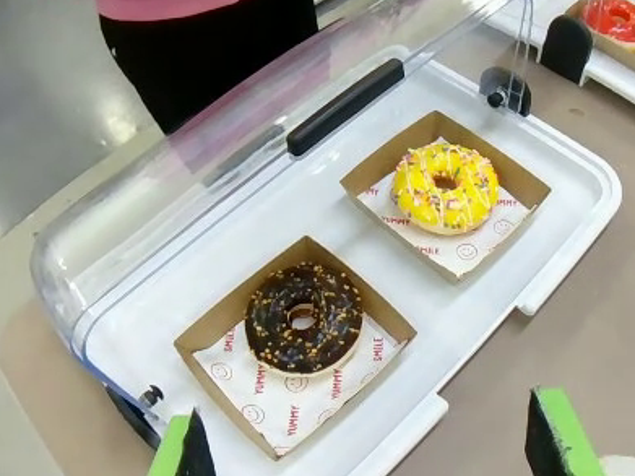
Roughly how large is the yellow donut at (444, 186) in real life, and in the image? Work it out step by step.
Real size ≈ 9.4 cm
Edge pixels: (393, 188), (497, 188)
Apparent size = 497 - 393 = 104 px
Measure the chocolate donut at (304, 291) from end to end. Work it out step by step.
Real size ≈ 9.3 cm
Edge pixels: (249, 300), (358, 337)
Apparent size = √((358 - 249)² + (337 - 300)²) = 115 px
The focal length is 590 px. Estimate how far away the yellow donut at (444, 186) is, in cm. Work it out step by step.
Distance = focal length × real size / apparent size = 590 × 9.4 / 104 = 53.3 cm
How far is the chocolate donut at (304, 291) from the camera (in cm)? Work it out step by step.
Distance = focal length × real size / apparent size = 590 × 9.3 / 115 = 47.7 cm
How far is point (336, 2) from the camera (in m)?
2.181
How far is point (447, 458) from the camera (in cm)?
41.6
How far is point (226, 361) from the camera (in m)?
0.457
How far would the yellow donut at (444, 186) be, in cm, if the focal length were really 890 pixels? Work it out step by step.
Distance = focal length × real size / apparent size = 890 × 9.4 / 104 = 80.4 cm
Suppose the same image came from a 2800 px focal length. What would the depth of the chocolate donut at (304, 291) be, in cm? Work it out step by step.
Distance = focal length × real size / apparent size = 2800 × 9.3 / 115 = 226.4 cm
